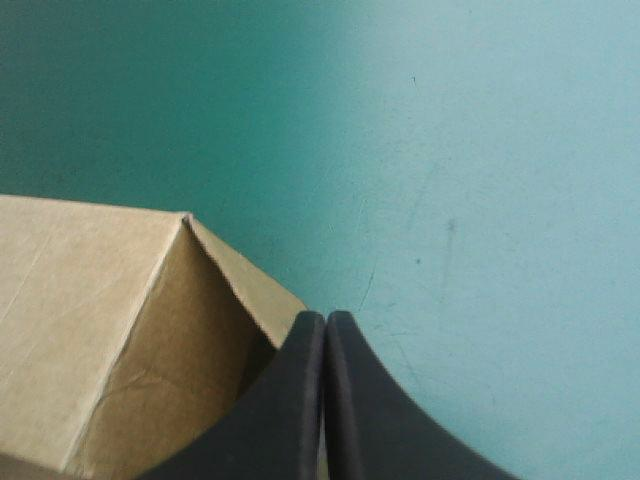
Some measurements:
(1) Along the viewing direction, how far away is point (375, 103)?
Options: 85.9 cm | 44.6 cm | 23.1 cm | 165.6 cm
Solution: 44.6 cm
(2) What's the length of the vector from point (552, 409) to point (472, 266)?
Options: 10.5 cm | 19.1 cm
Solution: 10.5 cm
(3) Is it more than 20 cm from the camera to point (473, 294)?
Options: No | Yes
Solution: Yes
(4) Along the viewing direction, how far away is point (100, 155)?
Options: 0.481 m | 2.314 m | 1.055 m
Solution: 0.481 m
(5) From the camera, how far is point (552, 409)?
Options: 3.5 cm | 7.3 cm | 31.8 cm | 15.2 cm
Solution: 31.8 cm
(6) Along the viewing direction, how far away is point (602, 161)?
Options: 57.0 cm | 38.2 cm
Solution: 38.2 cm
